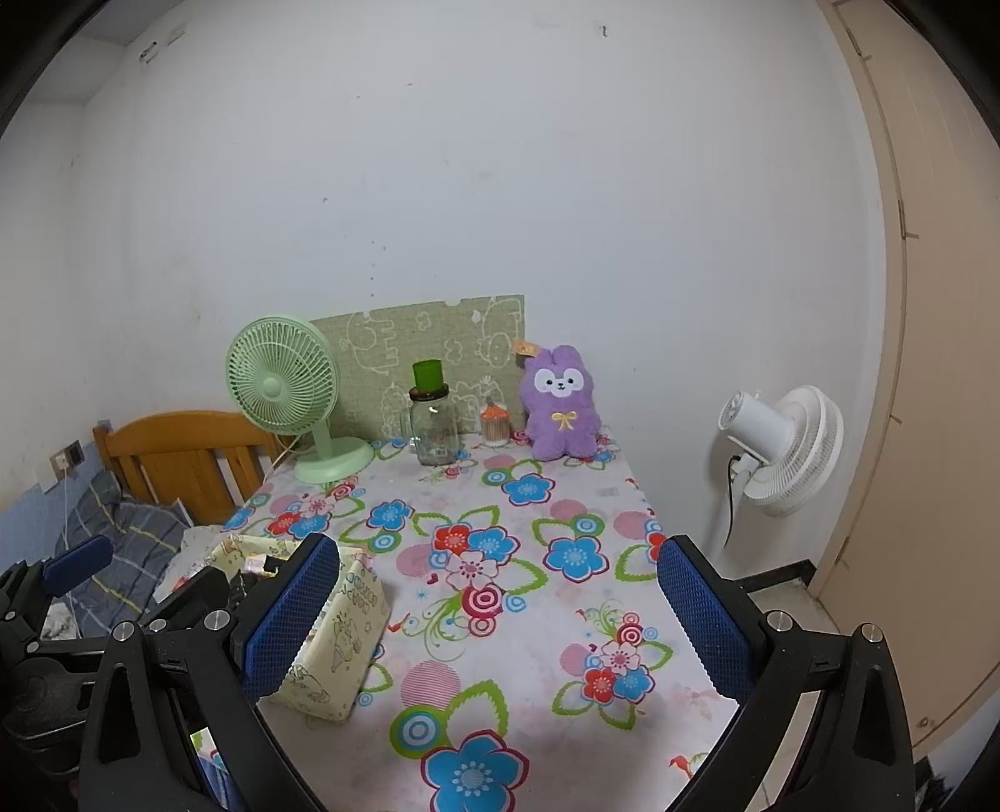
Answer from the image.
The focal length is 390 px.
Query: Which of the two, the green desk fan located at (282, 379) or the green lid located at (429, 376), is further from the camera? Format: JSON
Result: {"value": "green lid"}
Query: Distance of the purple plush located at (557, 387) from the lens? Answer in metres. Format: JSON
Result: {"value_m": 0.694}
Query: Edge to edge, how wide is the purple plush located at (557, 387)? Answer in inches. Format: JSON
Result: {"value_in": 4.8}
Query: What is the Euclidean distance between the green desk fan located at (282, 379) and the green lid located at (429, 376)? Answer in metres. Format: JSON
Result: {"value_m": 0.253}
